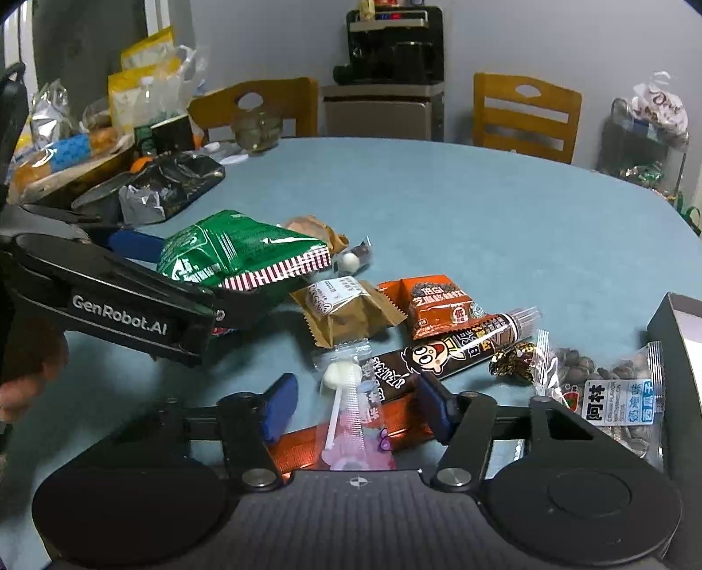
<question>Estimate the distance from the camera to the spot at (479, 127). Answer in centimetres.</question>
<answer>About 109.0 centimeters.</answer>
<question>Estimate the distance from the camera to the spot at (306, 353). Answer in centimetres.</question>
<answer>About 20.4 centimeters.</answer>
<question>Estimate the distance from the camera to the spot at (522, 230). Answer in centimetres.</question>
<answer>About 30.2 centimeters.</answer>
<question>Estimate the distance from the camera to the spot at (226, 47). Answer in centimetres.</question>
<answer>About 105.3 centimeters.</answer>
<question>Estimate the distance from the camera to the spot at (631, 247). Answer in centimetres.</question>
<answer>About 27.0 centimeters.</answer>
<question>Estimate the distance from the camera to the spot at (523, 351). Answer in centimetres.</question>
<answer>About 16.5 centimeters.</answer>
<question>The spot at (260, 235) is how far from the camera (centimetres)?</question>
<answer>About 17.9 centimeters.</answer>
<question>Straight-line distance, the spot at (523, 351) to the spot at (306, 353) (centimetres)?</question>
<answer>About 13.0 centimeters.</answer>
